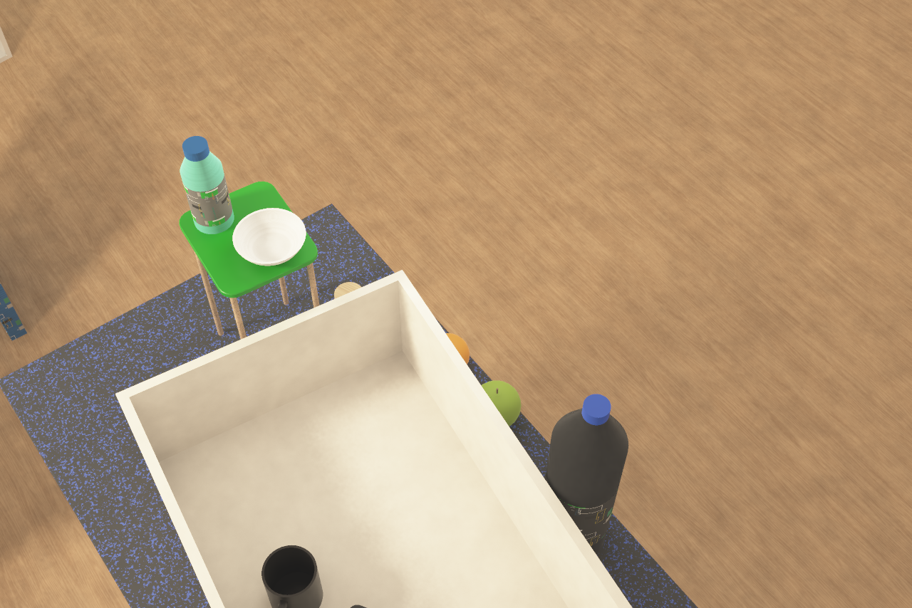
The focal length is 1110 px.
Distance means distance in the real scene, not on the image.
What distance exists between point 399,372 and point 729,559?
914mm

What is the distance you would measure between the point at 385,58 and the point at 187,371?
178.4 cm

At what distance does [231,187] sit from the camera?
8.908 feet

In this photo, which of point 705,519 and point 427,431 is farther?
point 705,519

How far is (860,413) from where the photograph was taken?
7.671 ft

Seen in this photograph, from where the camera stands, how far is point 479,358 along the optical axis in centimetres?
241.8

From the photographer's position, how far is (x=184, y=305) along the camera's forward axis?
1.660m

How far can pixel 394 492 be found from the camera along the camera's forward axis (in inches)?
58.02

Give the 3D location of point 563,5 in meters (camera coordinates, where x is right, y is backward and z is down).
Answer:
(0.305, -3.136, -0.845)

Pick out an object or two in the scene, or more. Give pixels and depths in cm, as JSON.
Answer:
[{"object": "bottle", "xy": [588, 465], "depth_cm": 122.7}]

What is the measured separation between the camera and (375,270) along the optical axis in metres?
1.702

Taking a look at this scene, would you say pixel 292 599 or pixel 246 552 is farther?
pixel 246 552

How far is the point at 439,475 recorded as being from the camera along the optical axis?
148.9 cm

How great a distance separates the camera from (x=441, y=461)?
4.926 feet

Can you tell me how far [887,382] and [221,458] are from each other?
60.11 inches

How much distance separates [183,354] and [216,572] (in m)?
0.346

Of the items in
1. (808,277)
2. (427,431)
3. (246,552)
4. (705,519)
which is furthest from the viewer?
(808,277)

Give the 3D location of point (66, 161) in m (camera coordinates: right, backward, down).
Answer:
(-0.971, -2.764, -0.354)
